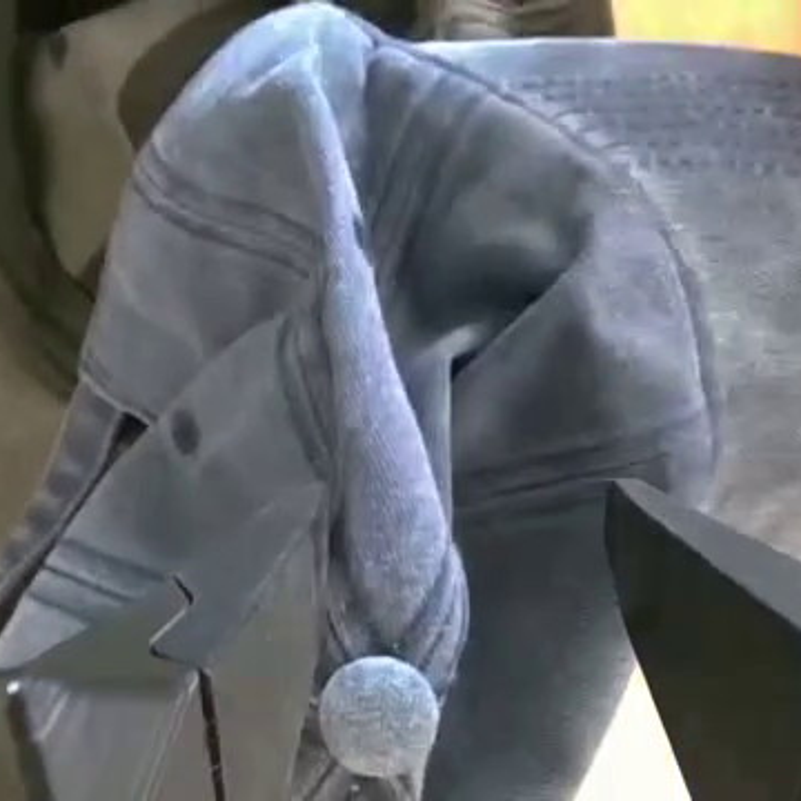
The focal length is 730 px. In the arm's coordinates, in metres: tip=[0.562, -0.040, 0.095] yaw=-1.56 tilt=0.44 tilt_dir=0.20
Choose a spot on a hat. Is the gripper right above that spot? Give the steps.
Hat: pixel (517, 270)
Going straight down, the gripper lands at: (481, 512)
Gap right in the picture: about 0.006 m
Gap up in the picture: about 0.045 m
Picture right, in the arm's axes = (cos(yaw), sin(yaw)) = (cos(-1.56), sin(-1.56)) = (0.011, -1.000)
Picture up, in the arm's axes = (-sin(yaw), cos(yaw)) = (1.000, 0.011)
Move = gap right * picture right + gap up * picture up = 0.006 * (0.011, -1.000) + 0.045 * (1.000, 0.011) = (0.045, -0.006) m
Target = tip + move = (0.562, -0.040) + (0.045, -0.006) = (0.607, -0.046) m
Distance to move = sqrt(0.045^2 + (-0.006)^2) = 0.045 m
Lined up (within 0.02 m)? 0.045 >= 0.02, so no
